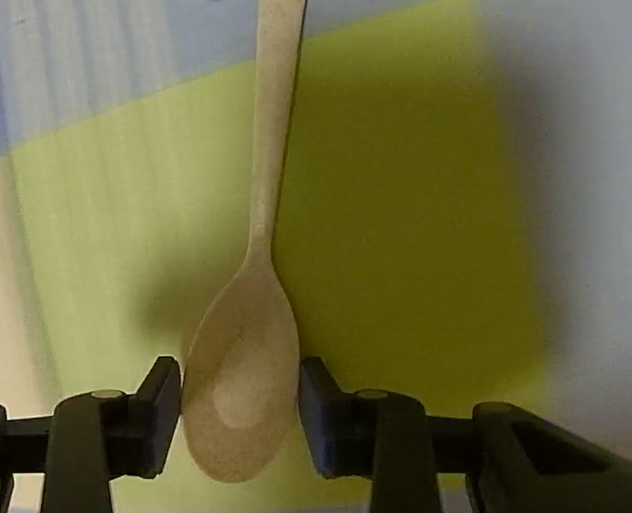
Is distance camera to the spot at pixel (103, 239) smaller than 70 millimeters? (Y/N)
N.
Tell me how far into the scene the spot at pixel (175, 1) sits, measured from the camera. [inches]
It's 6.1 inches away.
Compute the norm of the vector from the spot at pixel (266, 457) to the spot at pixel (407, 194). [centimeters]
The distance is about 7.8 centimeters.
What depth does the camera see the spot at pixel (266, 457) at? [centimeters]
The camera is 14.4 centimeters from the spot at pixel (266, 457).
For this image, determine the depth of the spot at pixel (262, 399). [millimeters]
That's 144 millimeters.
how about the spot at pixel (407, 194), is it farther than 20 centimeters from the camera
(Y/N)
N.
